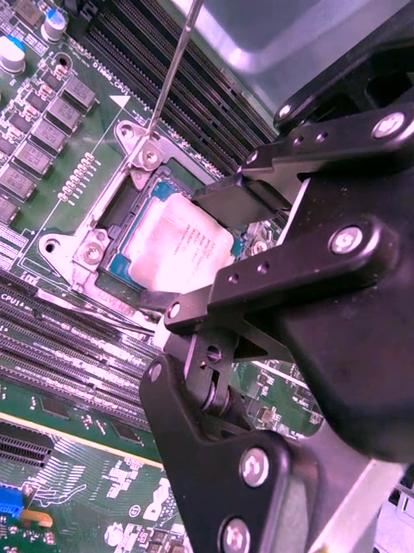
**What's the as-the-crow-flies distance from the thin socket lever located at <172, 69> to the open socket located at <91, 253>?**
approx. 0.070 meters

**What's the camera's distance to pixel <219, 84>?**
approx. 0.162 meters

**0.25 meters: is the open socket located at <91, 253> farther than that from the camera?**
no

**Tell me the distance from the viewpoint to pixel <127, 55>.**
approx. 0.140 meters

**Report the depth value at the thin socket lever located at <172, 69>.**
approx. 0.108 meters

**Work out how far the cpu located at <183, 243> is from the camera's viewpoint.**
approx. 0.149 meters

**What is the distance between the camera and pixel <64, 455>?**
approx. 0.134 meters

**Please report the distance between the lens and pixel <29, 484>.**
approx. 0.127 meters

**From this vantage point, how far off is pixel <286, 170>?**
approx. 0.103 meters

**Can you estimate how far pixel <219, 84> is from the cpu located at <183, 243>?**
approx. 0.080 meters

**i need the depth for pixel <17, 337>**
approx. 0.122 meters

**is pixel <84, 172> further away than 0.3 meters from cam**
no

